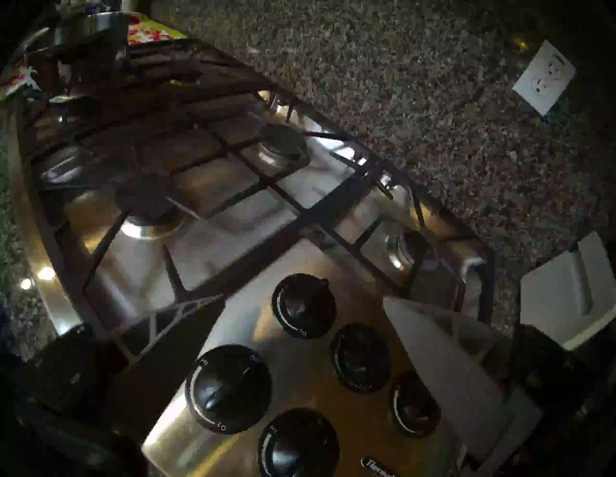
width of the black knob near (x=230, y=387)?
2.7 in
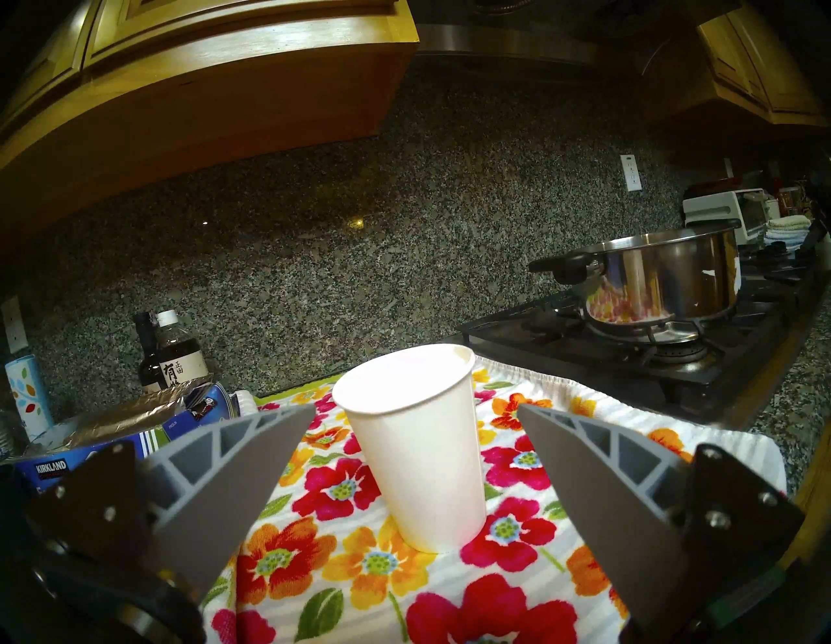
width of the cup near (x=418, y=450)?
2.5 in
